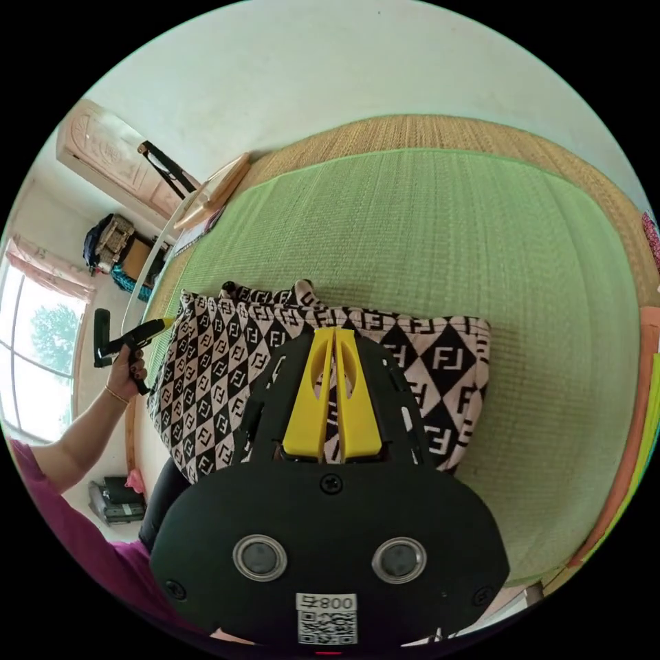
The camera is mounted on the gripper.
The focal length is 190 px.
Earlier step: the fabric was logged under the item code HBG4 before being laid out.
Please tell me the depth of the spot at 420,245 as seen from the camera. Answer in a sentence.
It's 26.7 cm away.

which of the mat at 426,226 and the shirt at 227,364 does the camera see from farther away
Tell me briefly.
Probably the shirt.

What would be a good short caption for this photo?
Gripper above patterned fabric

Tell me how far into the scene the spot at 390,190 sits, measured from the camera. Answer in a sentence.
I'd estimate 31.8 cm.

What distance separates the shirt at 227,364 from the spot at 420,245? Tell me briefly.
About 39.7 cm, straight-line.

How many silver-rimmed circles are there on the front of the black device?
There are two silver-rimmed circles.

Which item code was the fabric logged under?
The fabric was logged under the item code HBG4.

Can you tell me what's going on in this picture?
A black gripper with yellow fingers is held over a patterned piece of fabric on a green woven mat, while a person's hand at the left holds another black and yellow tool near a window.

